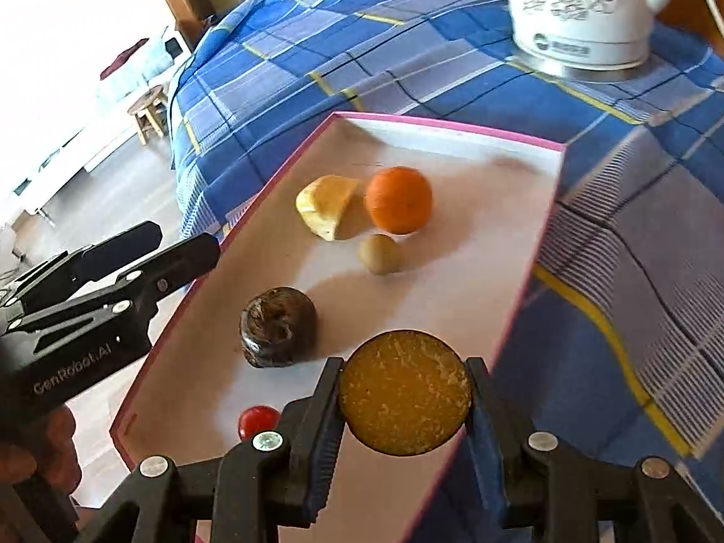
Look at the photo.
Of the pink-rimmed tray @ 443,126 and the dark mangosteen @ 278,326, which one is farther from the camera?
(1) the pink-rimmed tray (2) the dark mangosteen
(1) the pink-rimmed tray
How far apart, point to point, are the halved passion fruit @ 405,391 and the plaid cloth @ 695,297?
(1) 189 millimetres (2) 334 millimetres (3) 106 millimetres
(1) 189 millimetres
Does a 70 millimetres opening suffice to grasp the halved passion fruit @ 405,391 across its width?
(1) Yes (2) No
(1) Yes
What's the z-distance of the halved passion fruit @ 405,391 from the camera?
(1) 99 millimetres (2) 67 millimetres
(1) 99 millimetres
